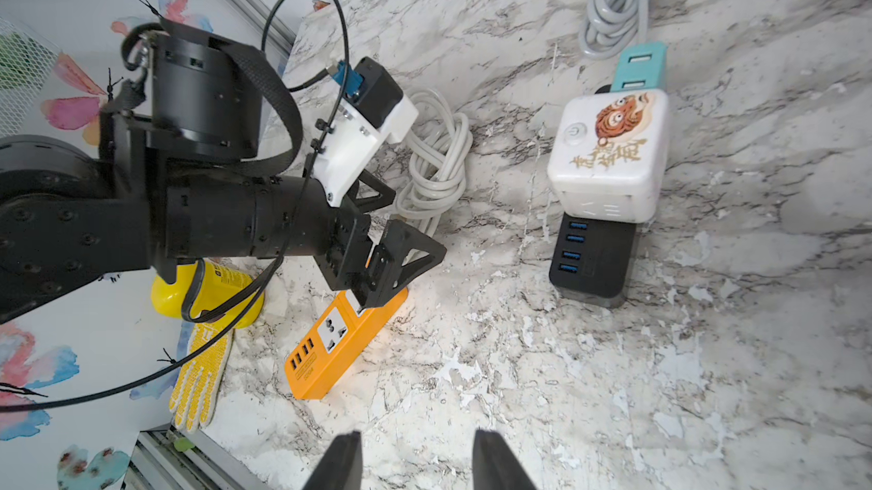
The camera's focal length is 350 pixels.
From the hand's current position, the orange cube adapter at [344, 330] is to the left.
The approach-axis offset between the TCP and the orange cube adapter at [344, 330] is 23 centimeters.
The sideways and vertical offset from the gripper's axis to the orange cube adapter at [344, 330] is 7 centimeters left and 13 centimeters down.
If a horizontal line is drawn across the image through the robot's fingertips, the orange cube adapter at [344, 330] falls above it.
